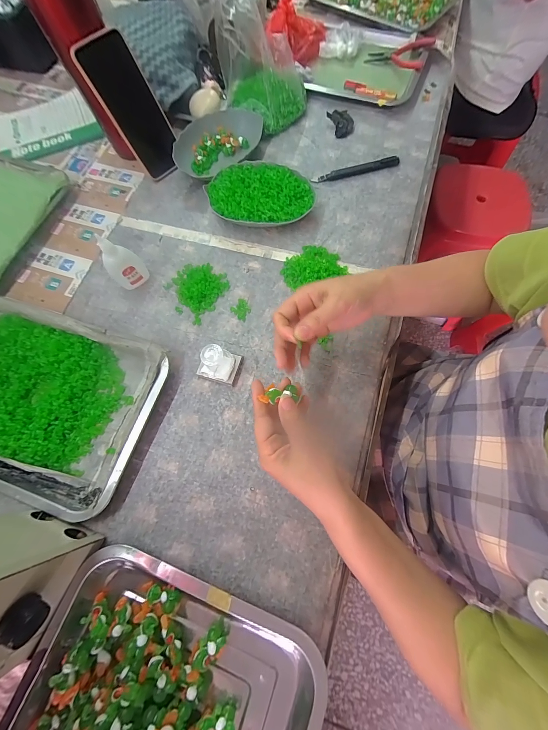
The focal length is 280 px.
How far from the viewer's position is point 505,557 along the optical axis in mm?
193

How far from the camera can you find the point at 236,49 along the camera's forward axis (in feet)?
1.437

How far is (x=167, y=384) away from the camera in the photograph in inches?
14.93

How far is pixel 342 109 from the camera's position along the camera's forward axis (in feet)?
1.639

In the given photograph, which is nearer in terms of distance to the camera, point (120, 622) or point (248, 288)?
point (120, 622)

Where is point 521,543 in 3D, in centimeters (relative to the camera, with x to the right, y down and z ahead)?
(17.6, 12.6, 19.2)

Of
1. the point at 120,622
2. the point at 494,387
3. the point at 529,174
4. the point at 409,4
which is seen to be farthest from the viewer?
the point at 529,174

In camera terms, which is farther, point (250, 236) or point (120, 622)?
point (250, 236)

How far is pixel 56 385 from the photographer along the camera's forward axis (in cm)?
36.9

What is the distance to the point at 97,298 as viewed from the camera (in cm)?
42.9

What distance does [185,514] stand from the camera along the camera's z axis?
331mm

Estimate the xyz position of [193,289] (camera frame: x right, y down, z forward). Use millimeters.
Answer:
(-112, -109, 406)

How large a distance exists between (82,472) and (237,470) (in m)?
0.184

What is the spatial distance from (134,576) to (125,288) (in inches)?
14.40

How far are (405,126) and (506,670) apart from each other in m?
0.699

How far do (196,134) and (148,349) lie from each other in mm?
393

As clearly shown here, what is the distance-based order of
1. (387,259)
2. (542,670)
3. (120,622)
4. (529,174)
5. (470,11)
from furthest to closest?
(529,174) → (470,11) → (387,259) → (120,622) → (542,670)

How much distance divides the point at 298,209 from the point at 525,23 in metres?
0.825

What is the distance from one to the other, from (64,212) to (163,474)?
467 millimetres

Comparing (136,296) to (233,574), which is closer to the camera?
(233,574)

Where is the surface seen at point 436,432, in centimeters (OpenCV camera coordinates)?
(17.7, 7.3, 29.5)

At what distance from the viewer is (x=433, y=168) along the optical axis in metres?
0.465

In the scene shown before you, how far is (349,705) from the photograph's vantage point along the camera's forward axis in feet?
2.675
